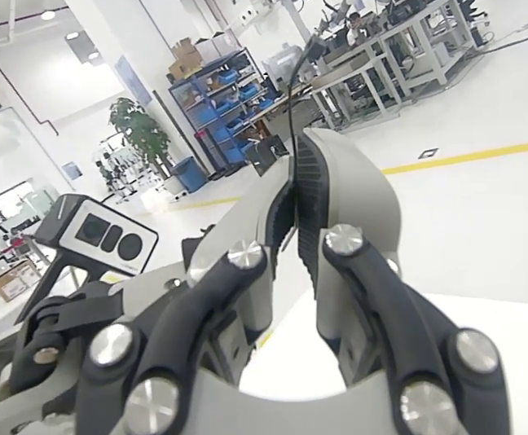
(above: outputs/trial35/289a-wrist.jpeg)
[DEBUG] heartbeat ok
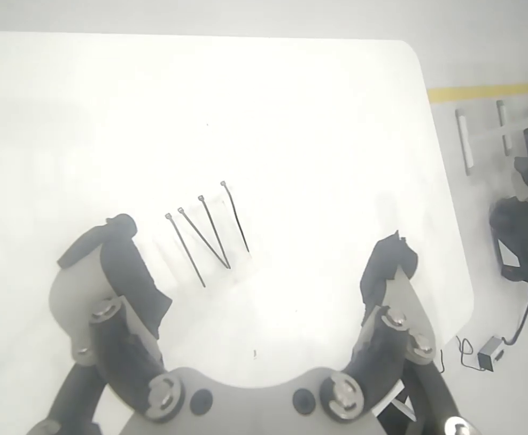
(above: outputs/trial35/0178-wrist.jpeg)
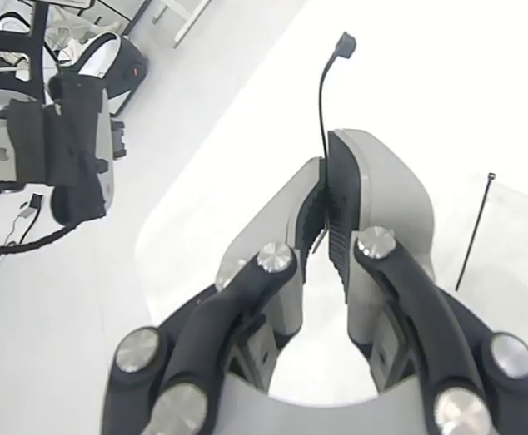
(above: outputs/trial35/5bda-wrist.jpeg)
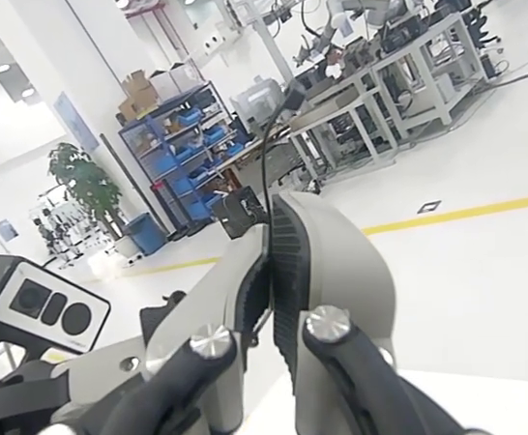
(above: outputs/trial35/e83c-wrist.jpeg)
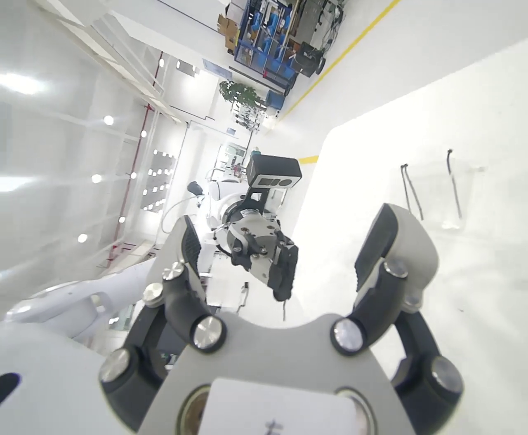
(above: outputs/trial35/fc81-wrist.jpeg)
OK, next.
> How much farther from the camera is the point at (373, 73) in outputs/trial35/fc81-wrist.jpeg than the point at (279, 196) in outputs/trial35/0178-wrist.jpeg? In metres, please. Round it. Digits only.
1.4
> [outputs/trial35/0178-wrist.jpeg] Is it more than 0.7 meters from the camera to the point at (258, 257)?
no
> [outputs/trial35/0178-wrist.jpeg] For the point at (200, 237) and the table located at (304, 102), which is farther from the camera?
table located at (304, 102)
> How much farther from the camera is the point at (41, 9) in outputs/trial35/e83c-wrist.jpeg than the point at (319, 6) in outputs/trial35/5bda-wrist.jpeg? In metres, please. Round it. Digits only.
3.9
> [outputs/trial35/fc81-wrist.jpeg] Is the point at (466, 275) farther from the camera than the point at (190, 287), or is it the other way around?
point at (466, 275)
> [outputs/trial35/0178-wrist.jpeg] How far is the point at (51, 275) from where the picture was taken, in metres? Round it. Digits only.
0.2
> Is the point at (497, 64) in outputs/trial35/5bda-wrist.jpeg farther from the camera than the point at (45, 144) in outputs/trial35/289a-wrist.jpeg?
no
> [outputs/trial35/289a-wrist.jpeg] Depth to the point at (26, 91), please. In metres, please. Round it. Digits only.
6.2
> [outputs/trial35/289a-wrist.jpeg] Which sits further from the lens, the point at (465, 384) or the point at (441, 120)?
point at (441, 120)
